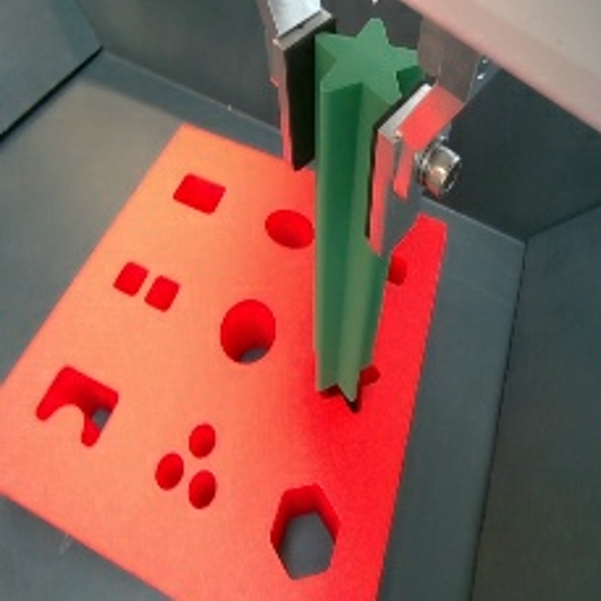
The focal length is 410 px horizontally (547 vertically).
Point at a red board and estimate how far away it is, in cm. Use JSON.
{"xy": [206, 447], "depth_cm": 24.0}
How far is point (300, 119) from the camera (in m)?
0.144
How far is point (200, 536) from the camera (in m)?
0.206
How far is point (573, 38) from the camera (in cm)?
6.3
